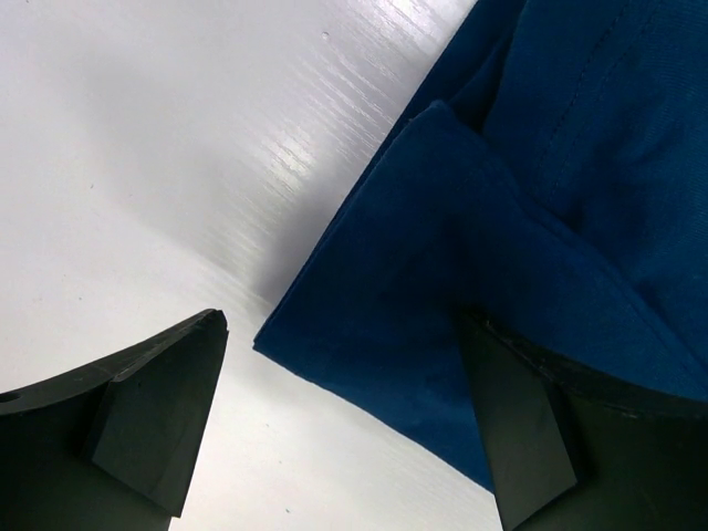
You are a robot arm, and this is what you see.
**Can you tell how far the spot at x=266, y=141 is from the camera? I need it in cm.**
Approximately 14.4cm.

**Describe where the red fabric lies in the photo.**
The fabric is blue, not red, and it lies on the right side of the photo.

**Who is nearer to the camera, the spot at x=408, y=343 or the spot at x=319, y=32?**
That's the spot at x=319, y=32.

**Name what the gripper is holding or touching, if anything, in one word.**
Fabric

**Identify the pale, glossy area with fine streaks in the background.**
A white tabletop or similar surface

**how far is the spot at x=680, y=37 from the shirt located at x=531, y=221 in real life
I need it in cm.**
It comes to 5.6cm.

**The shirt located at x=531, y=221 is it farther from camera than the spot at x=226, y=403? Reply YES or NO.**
NO

